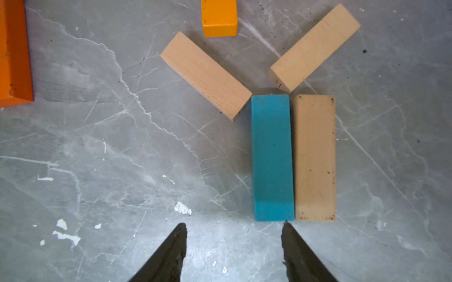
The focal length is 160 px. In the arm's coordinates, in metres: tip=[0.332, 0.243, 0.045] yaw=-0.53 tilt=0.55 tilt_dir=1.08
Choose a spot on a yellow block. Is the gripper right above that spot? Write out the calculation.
Yellow block: pixel (219, 10)
Going straight down, the gripper lands at: (232, 209)
Error right in the picture ≈ -0.011 m
Error up in the picture ≈ 0.153 m
Picture right, in the arm's axes = (cos(yaw), sin(yaw)) = (cos(-0.53), sin(-0.53)) = (0.863, -0.506)
Picture up, in the arm's axes = (-sin(yaw), cos(yaw)) = (0.506, 0.863)
Move = error right × picture right + error up × picture up = -0.011 × (0.863, -0.506) + 0.153 × (0.506, 0.863) = (0.068, 0.138) m
Goal = tip + move = (0.332, 0.243) + (0.068, 0.138) = (0.400, 0.381) m
Distance to move = √(0.068² + 0.138²) = 0.154 m
Lined up (within 0.02 m)? 0.154 ≥ 0.02, so no
